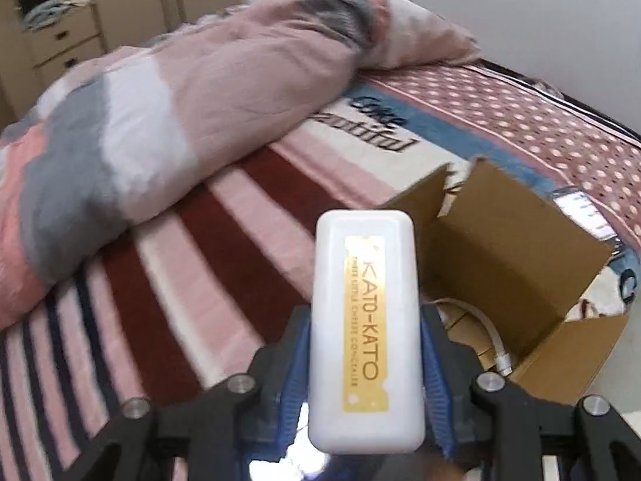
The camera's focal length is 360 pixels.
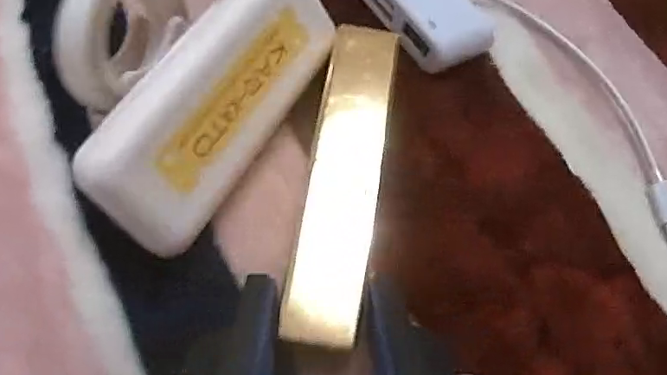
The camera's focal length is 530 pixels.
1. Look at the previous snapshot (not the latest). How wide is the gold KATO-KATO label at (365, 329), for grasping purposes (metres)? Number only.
0.013
